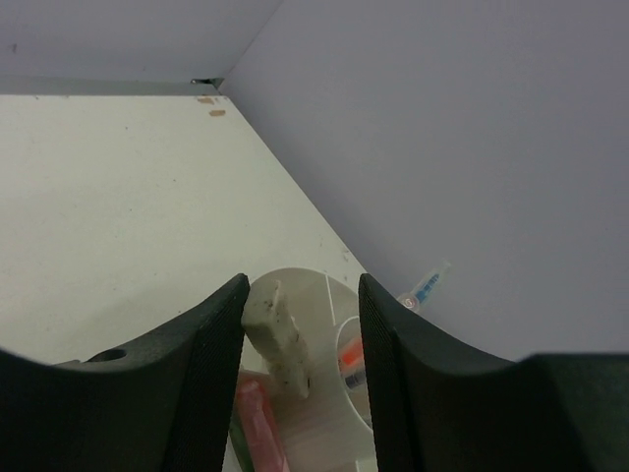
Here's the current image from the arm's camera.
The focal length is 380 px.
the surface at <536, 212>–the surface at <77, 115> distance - 46.0 cm
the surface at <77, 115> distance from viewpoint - 29.6 cm
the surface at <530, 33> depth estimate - 38.5 cm
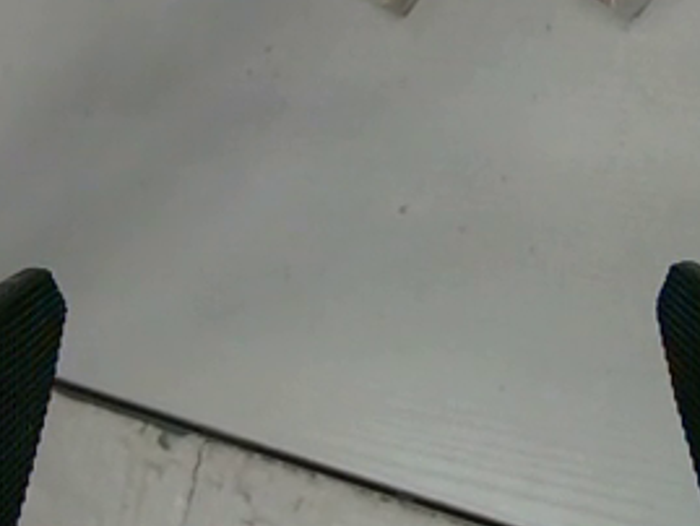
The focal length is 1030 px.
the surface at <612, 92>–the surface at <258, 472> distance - 22.6 cm
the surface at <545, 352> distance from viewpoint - 40.5 cm
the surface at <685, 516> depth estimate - 36.5 cm
